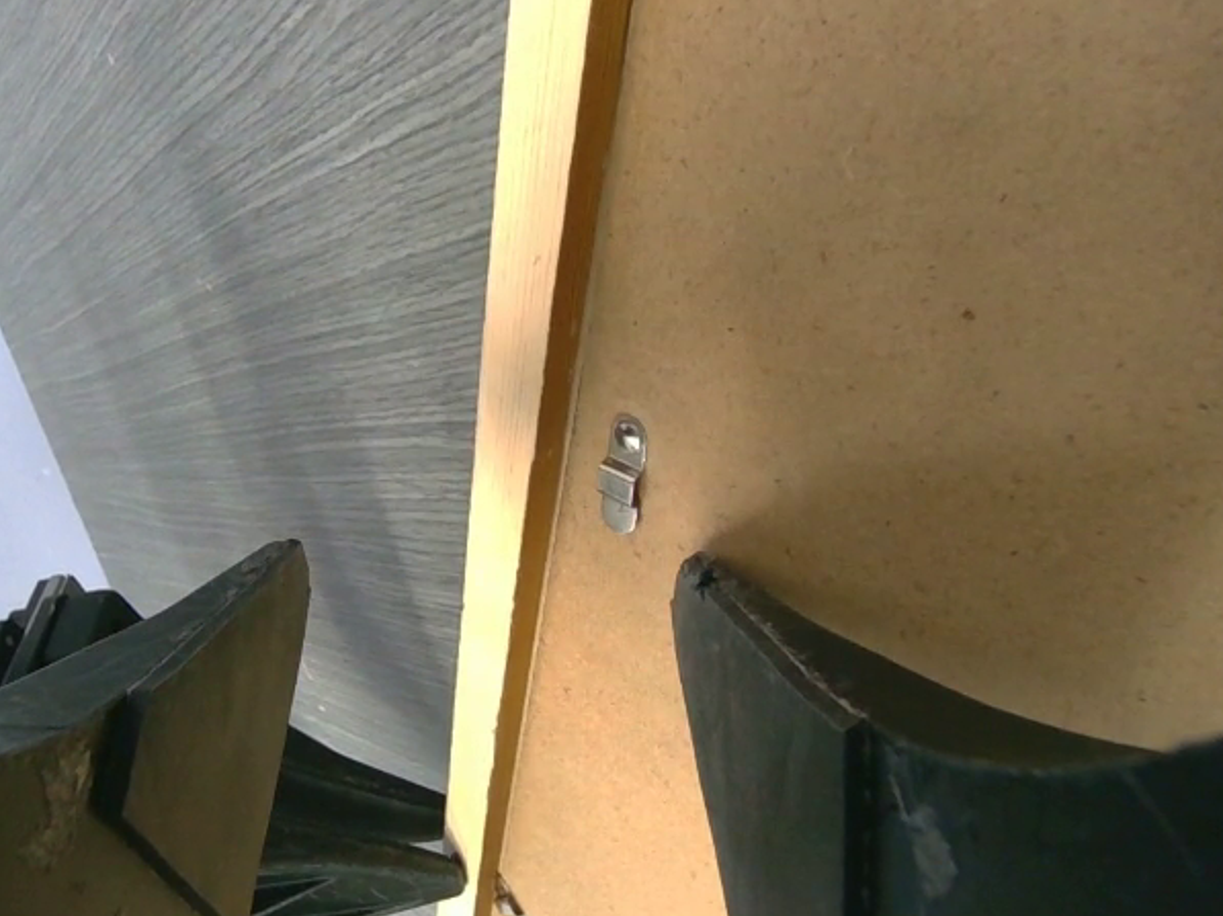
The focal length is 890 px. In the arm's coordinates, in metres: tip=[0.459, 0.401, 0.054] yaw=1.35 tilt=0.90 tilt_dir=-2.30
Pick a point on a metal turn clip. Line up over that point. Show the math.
Metal turn clip: pixel (623, 470)
Where the gripper would land: (598, 516)
Offset right in the picture ≈ 0.006 m
Offset up in the picture ≈ 0.012 m
Picture right, in the arm's axes = (cos(yaw), sin(yaw)) = (cos(1.35), sin(1.35)) = (0.219, 0.976)
Picture up, in the arm's axes = (-sin(yaw), cos(yaw)) = (-0.976, 0.219)
Move = offset right · picture right + offset up · picture up = 0.006 · (0.219, 0.976) + 0.012 · (-0.976, 0.219) = (-0.010, 0.008) m
Target = tip + move = (0.459, 0.401) + (-0.010, 0.008) = (0.449, 0.409) m
Distance to move = √((-0.010)² + 0.008²) = 0.013 m
Lined up before the move (within 0.02 m)? 0.013 < 0.02, so yes
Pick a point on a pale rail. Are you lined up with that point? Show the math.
Pale rail: pixel (539, 271)
Where the gripper would land: (598, 516)
Offset right in the picture ≈ -0.009 m
Offset up in the picture ≈ 0.045 m
Picture right, in the arm's axes = (cos(yaw), sin(yaw)) = (cos(1.35), sin(1.35)) = (0.219, 0.976)
Picture up, in the arm's axes = (-sin(yaw), cos(yaw)) = (-0.976, 0.219)
Move = offset right · picture right + offset up · picture up = -0.009 · (0.219, 0.976) + 0.045 · (-0.976, 0.219) = (-0.046, 0.001) m
Target = tip + move = (0.459, 0.401) + (-0.046, 0.001) = (0.413, 0.402) m
Distance to move = √((-0.046)² + 0.001²) = 0.046 m
Lined up (within 0.02 m)? 0.046 ≥ 0.02, so no
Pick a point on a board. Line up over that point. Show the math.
Board: pixel (980, 271)
Where the gripper would land: (598, 516)
Offset right in the picture ≈ 0.057 m
Offset up in the picture ≈ 0.058 m
Picture right, in the arm's axes = (cos(yaw), sin(yaw)) = (cos(1.35), sin(1.35)) = (0.219, 0.976)
Picture up, in the arm's axes = (-sin(yaw), cos(yaw)) = (-0.976, 0.219)
Move = offset right · picture right + offset up · picture up = 0.057 · (0.219, 0.976) + 0.058 · (-0.976, 0.219) = (-0.044, 0.068) m
Target = tip + move = (0.459, 0.401) + (-0.044, 0.068) = (0.415, 0.469) m
Distance to move = √((-0.044)² + 0.068²) = 0.081 m
Lined up before the move (within 0.02 m)? 0.081 ≥ 0.02, so no
